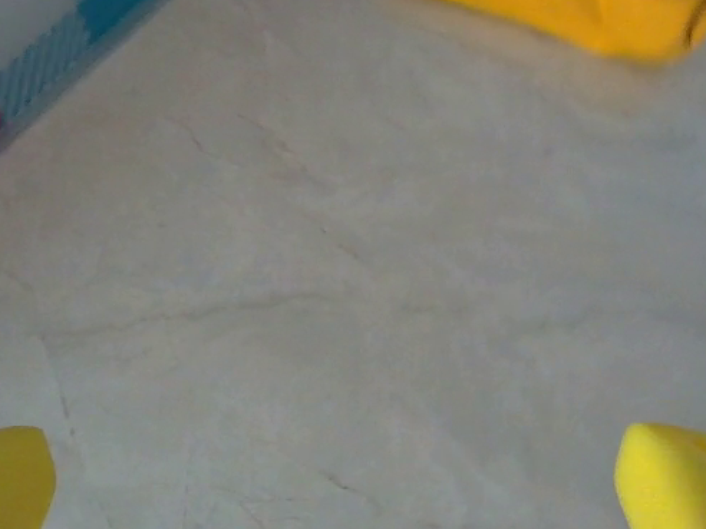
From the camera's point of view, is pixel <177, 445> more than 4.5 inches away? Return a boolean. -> true
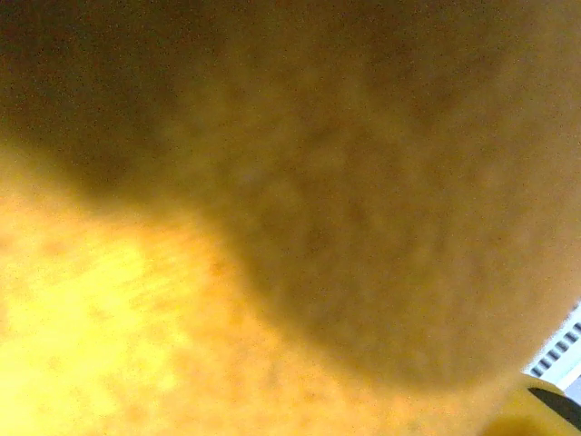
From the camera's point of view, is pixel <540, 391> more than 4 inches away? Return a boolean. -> false
